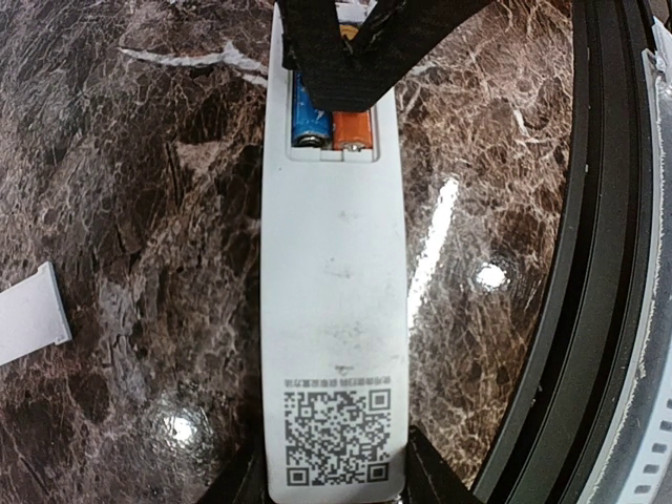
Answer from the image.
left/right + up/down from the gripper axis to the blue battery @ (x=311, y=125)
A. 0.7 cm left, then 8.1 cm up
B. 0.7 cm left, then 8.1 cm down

A. 0.7 cm left, then 8.1 cm up

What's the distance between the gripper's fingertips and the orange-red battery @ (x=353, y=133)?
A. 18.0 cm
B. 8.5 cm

B. 8.5 cm

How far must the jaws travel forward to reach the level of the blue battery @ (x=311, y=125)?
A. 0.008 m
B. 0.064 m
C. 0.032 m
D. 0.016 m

C. 0.032 m

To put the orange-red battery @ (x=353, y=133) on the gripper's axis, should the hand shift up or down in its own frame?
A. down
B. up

B. up

